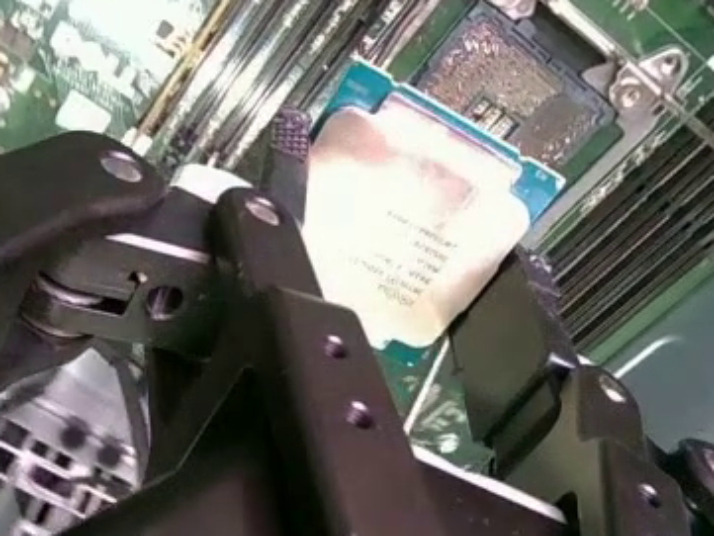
**Question:** How much distance separates the camera from the cpu at (408, 238)?
**Answer:** 145 millimeters.

**Question:** How far away from the viewer does the socket at (507, 74) sit?
**Answer:** 217 millimeters.

**Question:** Which one is deeper in the image, the spot at pixel (422, 505) or the spot at pixel (447, 242)?
**Answer:** The spot at pixel (447, 242).

**Question:** Which is closest to the camera between the spot at pixel (374, 317) and the spot at pixel (271, 264)?
**Answer:** The spot at pixel (271, 264).

**Question:** Depth estimate for the spot at pixel (446, 228), please.
**Answer:** 144 millimeters.

